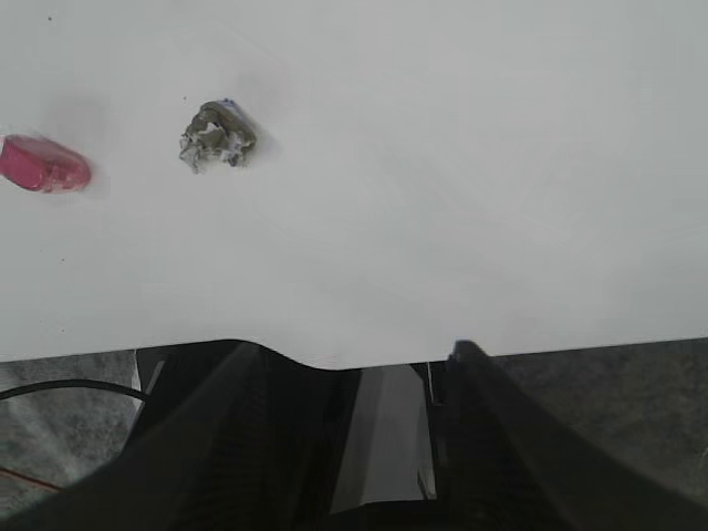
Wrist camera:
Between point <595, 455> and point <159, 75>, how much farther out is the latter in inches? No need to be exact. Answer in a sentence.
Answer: Along the depth axis, point <159, 75> lies beyond point <595, 455> by 9 inches.
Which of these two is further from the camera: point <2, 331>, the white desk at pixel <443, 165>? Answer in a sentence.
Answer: In this photo, of point <2, 331> and the white desk at pixel <443, 165>, the more distant one is point <2, 331>.
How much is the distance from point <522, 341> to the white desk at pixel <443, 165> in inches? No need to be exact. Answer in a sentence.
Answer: The distance from point <522, 341> to the white desk at pixel <443, 165> is 4 inches.
